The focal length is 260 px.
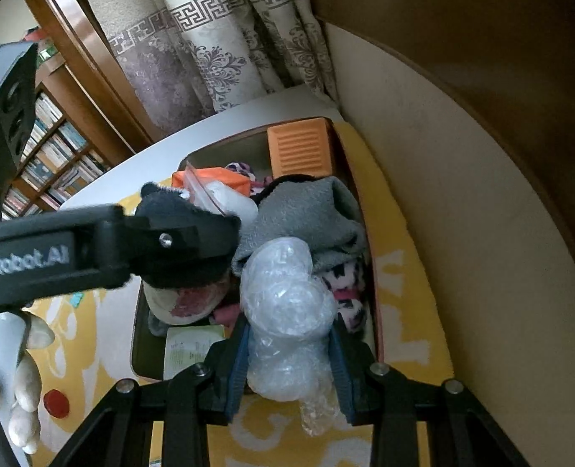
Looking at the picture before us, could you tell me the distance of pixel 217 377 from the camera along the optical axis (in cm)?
6.8

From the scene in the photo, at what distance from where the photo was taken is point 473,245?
0.116 m

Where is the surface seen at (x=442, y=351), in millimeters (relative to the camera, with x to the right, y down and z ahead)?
(112, 82, 145)

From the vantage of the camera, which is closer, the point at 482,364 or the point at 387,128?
the point at 482,364

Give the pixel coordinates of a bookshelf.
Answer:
(46, 145)

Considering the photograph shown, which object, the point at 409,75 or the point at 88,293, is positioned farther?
the point at 88,293

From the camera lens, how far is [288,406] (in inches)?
6.08

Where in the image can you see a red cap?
(55,404)

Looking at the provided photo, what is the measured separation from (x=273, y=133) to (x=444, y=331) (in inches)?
8.53

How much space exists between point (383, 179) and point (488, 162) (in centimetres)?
16.7

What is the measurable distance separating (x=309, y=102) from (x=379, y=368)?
40.4 cm

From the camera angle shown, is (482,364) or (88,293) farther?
(88,293)

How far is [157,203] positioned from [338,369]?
0.111 meters

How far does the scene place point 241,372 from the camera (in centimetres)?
8.3

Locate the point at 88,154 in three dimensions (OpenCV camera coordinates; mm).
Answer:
(-1180, -498, 1134)

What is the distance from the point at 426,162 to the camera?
15.0 cm

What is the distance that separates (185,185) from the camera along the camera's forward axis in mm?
172

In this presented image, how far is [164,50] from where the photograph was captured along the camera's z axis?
387 mm

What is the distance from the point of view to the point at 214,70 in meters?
0.358
